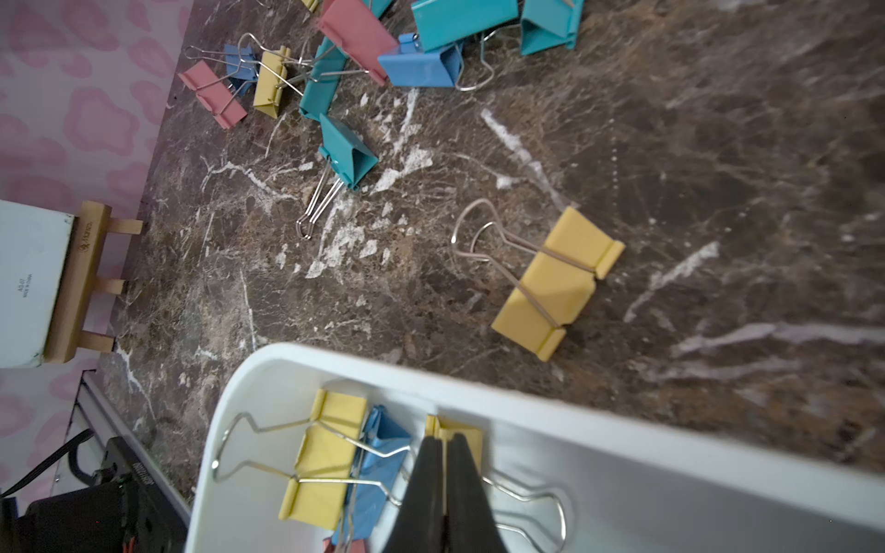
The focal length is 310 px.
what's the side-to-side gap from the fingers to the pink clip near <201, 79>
That's 22.6 cm left.
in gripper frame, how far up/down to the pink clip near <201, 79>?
Go 11.4 cm up.
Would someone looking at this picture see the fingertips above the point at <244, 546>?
Yes.
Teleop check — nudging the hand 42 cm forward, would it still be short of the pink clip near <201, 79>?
No
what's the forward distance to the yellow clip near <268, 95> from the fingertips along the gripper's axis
23.8 cm more.
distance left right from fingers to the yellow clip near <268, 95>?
14.8 cm left, roughly.
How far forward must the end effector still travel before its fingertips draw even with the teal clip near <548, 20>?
10.8 cm more.
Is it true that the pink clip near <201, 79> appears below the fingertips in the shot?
No.
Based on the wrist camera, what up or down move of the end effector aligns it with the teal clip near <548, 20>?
Around 12.2 cm up, I think.
